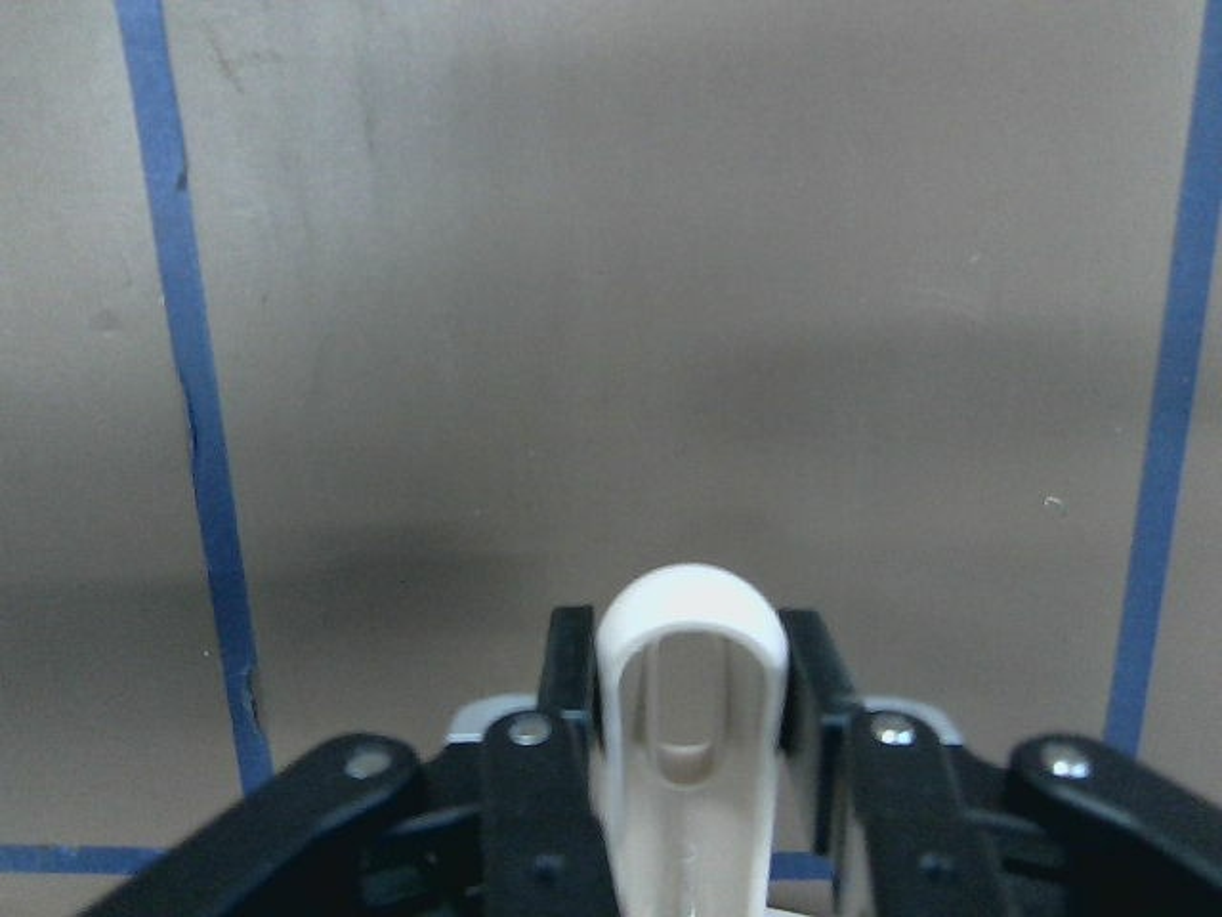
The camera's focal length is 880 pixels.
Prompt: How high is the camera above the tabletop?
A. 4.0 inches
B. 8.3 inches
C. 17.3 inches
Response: B. 8.3 inches

